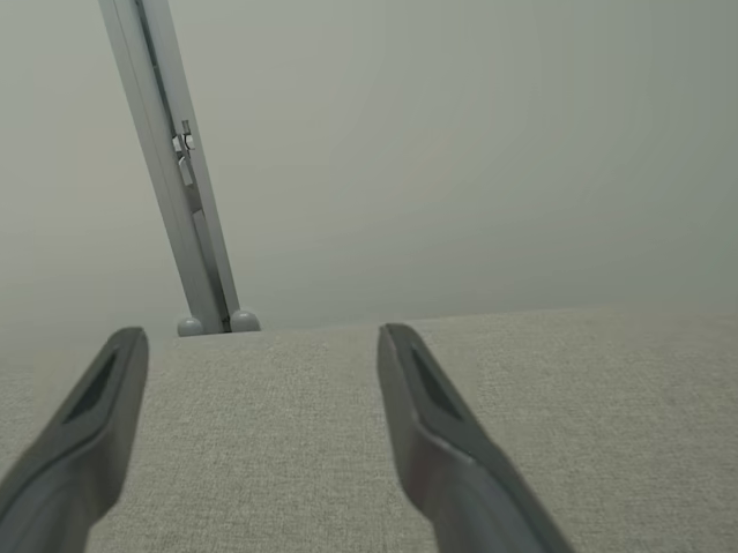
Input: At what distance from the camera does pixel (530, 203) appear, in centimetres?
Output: 67.3 cm
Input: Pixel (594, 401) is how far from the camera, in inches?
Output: 13.2 in
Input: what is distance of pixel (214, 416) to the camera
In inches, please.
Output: 13.4 in
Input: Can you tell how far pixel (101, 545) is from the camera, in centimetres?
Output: 25.0 cm
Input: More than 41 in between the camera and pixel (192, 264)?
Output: no
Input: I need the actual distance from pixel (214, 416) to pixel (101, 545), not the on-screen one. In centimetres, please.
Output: 10.4 cm
